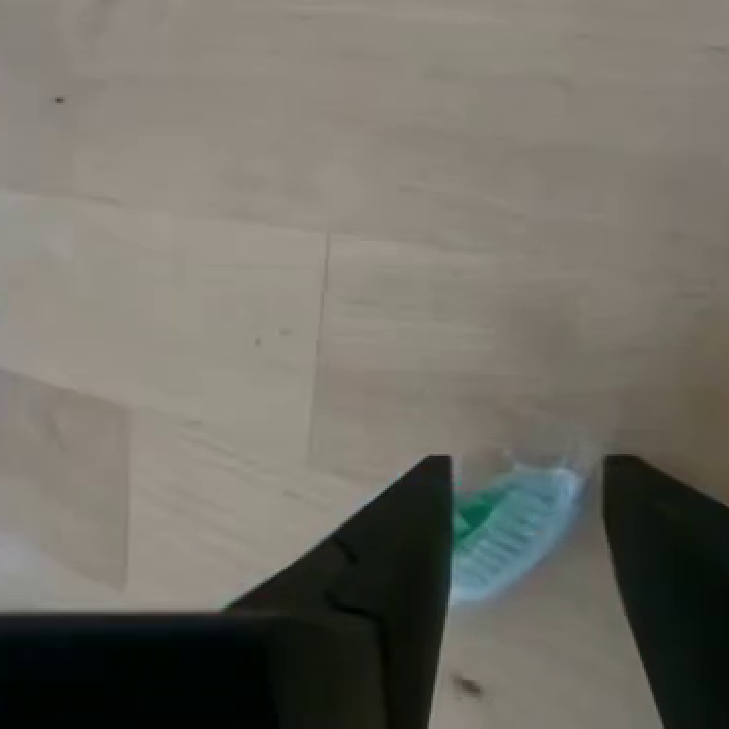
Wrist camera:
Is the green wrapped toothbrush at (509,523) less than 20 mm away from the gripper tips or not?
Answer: Yes
